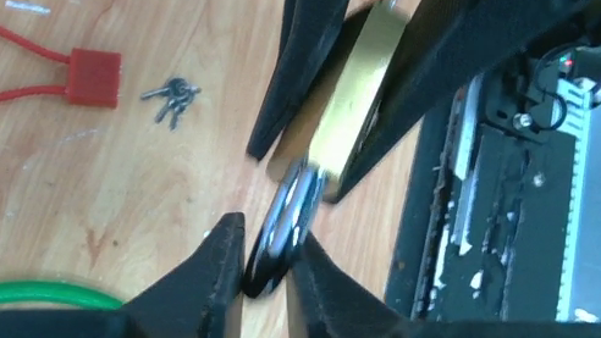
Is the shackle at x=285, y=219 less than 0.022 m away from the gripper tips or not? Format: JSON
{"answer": false}
